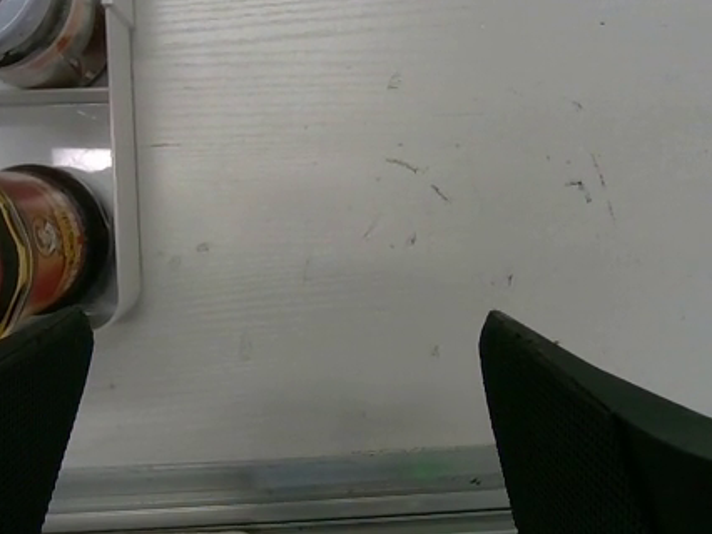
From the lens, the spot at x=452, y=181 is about 0.313 metres away.
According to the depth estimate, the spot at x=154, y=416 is 0.314 metres from the camera.
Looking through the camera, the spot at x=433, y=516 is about 0.338 metres away.
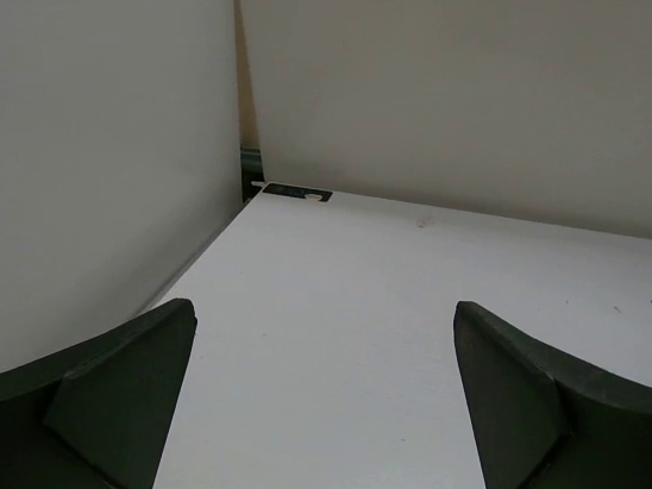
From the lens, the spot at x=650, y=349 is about 0.465 metres away.
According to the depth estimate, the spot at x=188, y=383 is 0.445 metres from the camera.
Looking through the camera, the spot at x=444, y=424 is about 0.401 metres away.
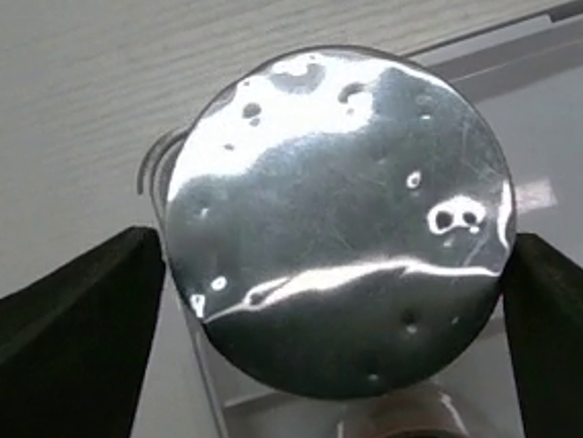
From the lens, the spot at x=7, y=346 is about 0.094 metres away.
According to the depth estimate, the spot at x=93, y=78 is 0.301 metres from the camera.
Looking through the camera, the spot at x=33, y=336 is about 0.097 metres away.
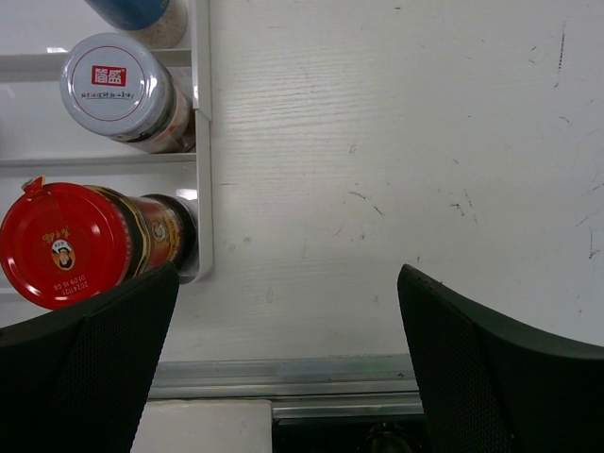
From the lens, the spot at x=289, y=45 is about 0.312 metres away.
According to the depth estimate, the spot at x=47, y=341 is 0.075 metres from the camera.
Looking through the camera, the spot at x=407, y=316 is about 0.137 metres away.
